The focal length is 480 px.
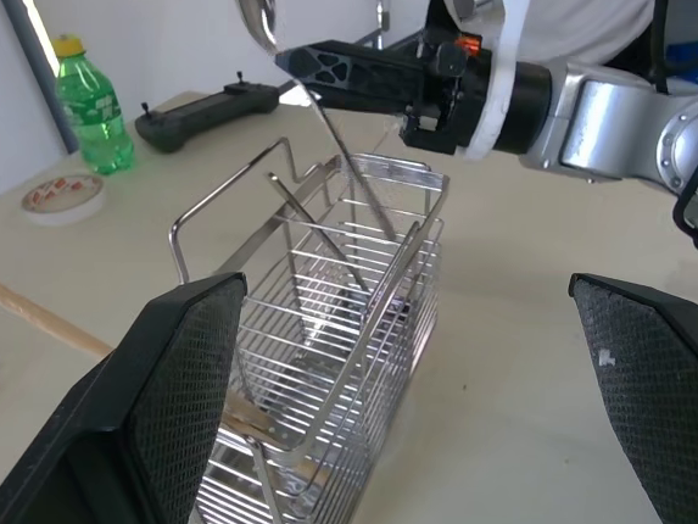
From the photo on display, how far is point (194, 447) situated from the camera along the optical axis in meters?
0.075

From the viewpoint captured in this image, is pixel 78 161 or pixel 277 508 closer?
pixel 277 508

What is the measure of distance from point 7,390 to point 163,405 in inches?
14.84

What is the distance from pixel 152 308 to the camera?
75mm

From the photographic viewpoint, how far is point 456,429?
0.316 metres

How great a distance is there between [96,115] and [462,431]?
0.543 meters

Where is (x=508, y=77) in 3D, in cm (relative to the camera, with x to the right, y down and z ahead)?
(7.2, -8.4, 21.4)

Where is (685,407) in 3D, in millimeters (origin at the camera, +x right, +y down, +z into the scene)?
(47, 21, 66)

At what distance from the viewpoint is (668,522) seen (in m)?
0.070

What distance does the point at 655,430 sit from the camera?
0.073m

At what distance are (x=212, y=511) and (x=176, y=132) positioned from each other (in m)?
0.541

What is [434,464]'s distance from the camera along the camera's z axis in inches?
11.78

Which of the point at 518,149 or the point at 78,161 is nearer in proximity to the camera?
the point at 518,149

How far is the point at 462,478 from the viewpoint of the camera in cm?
29.1

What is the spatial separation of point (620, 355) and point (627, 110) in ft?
0.599

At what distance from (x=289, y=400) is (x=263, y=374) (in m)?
0.029

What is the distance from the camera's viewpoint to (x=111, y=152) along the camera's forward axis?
24.05 inches

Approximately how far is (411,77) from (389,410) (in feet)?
0.648

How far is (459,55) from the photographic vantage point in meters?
0.212

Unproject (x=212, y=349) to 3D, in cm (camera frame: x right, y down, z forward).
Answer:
(-2.3, 1.5, 8.3)

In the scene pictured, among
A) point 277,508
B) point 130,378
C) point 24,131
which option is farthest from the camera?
point 24,131

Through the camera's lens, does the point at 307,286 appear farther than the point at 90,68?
No

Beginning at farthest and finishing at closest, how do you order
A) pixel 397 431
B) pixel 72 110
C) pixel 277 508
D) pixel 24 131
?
1. pixel 24 131
2. pixel 72 110
3. pixel 397 431
4. pixel 277 508
